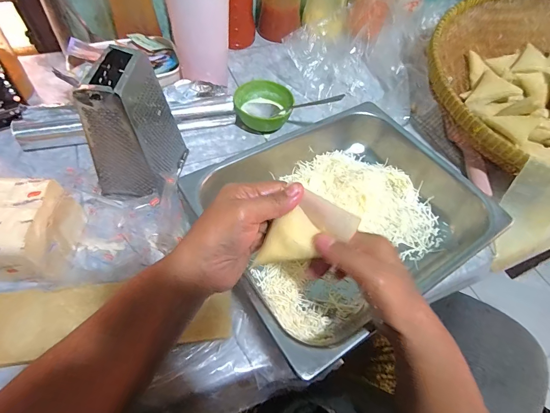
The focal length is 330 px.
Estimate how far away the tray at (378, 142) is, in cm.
42.1
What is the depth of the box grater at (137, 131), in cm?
39.8
